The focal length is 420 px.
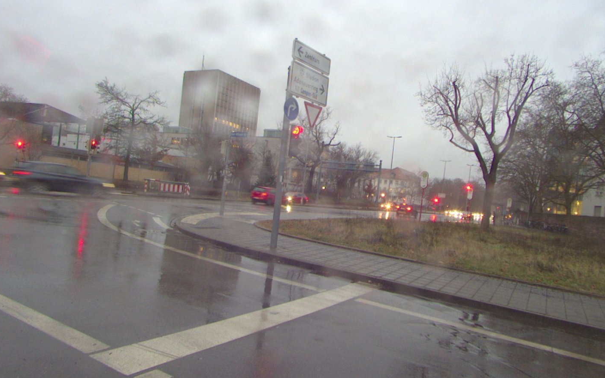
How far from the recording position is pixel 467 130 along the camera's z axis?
25992mm

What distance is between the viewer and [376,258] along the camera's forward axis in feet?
36.9

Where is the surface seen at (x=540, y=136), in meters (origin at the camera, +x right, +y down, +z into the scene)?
(25.52, -5.45, 46.24)

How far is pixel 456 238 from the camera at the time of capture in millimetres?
16302

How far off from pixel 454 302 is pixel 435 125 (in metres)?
19.7

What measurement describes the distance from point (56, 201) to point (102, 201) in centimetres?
272

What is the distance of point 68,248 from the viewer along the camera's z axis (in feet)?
26.4

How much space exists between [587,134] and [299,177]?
129 ft

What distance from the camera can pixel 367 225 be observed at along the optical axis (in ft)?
61.9

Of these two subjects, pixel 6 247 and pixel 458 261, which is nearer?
pixel 6 247

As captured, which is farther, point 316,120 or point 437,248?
point 437,248

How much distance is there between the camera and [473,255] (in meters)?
12.2

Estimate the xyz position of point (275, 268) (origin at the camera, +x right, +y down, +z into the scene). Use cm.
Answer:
(-57, 163, 893)

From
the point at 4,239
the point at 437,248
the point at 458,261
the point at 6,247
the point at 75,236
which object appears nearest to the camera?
the point at 6,247

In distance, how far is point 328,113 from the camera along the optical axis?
38.2 ft

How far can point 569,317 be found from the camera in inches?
287

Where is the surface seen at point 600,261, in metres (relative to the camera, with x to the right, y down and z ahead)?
(9.76, 2.29, 14.10)

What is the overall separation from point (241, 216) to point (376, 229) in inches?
230

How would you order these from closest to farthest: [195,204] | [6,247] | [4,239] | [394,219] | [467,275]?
1. [6,247]
2. [4,239]
3. [467,275]
4. [394,219]
5. [195,204]

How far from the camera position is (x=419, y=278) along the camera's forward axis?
913 centimetres

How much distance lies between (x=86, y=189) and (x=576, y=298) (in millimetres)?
19335

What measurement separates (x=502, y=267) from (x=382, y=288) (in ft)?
14.3

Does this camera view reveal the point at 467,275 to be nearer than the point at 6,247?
No
